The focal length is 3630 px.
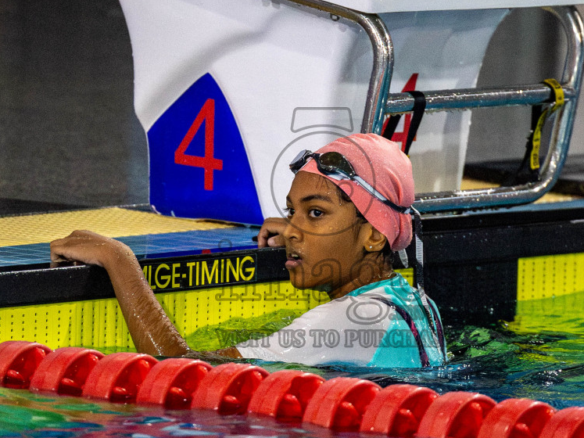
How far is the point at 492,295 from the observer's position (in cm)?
1227

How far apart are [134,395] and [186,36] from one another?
103 inches

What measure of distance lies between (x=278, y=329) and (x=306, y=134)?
846mm

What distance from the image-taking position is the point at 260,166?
37.9 feet

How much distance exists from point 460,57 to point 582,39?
411 mm

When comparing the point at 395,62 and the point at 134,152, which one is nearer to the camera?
the point at 395,62

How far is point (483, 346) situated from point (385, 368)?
1.50 meters

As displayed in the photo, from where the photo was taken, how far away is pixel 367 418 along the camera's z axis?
28.9ft

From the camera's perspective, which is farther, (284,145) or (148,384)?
(284,145)

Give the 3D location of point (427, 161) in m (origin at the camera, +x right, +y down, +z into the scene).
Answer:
(0.45, -0.19, 11.99)

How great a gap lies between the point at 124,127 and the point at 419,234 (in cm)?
719

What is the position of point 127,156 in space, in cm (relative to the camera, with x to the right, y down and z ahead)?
(-69, -26, 1524)

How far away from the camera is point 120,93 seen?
18.6m

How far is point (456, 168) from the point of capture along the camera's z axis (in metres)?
12.2

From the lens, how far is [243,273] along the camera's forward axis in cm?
1107

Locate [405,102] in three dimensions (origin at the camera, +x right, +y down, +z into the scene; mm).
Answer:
(341, -351, 10904)

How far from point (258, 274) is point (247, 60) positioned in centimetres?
76

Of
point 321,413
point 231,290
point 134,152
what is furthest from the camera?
point 134,152

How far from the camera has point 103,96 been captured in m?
18.3

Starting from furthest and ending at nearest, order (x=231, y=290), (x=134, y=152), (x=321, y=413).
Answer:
1. (x=134, y=152)
2. (x=231, y=290)
3. (x=321, y=413)

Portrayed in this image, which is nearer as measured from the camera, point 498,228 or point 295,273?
point 295,273

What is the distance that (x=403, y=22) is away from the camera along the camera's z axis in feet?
37.1

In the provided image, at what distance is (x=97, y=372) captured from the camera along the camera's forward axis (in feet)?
30.8
